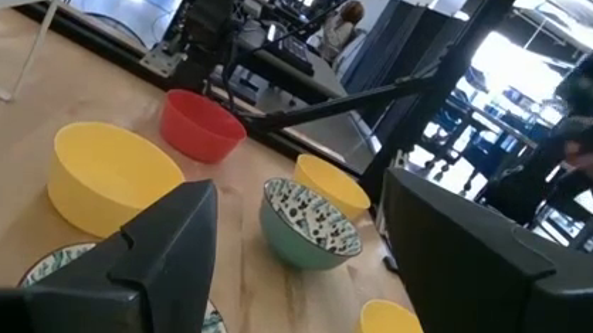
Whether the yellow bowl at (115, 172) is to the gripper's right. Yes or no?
no
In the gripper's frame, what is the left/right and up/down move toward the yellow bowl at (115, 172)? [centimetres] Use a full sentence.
The gripper should go 13.8 centimeters to the left and 14.7 centimeters down.
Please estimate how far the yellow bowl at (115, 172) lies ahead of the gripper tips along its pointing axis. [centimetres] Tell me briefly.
28.0 centimeters along the approach axis.
